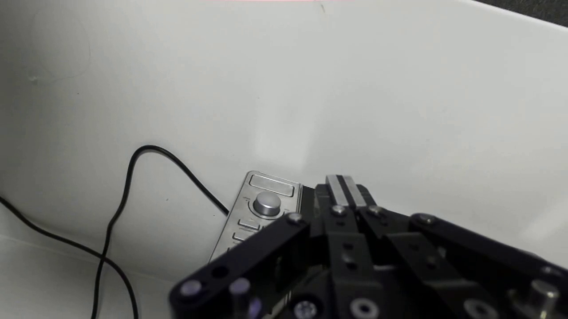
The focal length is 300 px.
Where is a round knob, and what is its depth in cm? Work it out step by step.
Location: (266, 203)
Endpoints: (254, 201), (280, 206)
Span in the image = sqrt((280 - 254)**2 + (206 - 201)**2) = 26 px
Physical span ~ 3.1 cm
Depth = focal length * physical span / span in the image = 300 * 3.1 / 26 = 35.8 cm
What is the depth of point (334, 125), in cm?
40.1
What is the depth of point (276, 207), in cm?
35.4
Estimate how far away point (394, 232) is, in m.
0.114
